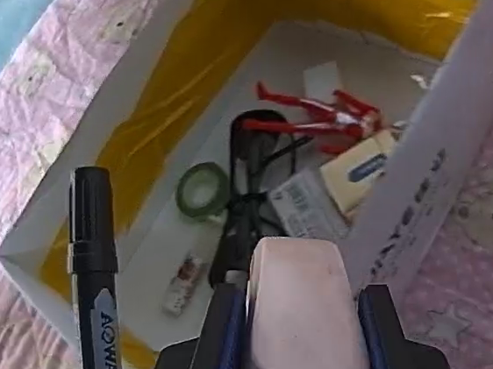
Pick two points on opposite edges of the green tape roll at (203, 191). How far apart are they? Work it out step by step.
Actual size ~ 4.6 cm
Opposite edges: (201, 163), (201, 219)
Size in pixels = 219 - 163 = 56 px
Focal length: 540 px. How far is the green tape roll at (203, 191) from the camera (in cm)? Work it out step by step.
Distance from the camera = focal length * actual size / size in pixels = 540 * 4.6 / 56 = 44.4 cm
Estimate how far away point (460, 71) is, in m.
0.277
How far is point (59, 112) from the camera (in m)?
0.555
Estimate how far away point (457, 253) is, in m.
0.337
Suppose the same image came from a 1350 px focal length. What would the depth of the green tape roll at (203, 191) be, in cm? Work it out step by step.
Distance from the camera = focal length * actual size / size in pixels = 1350 * 4.6 / 56 = 110.9 cm
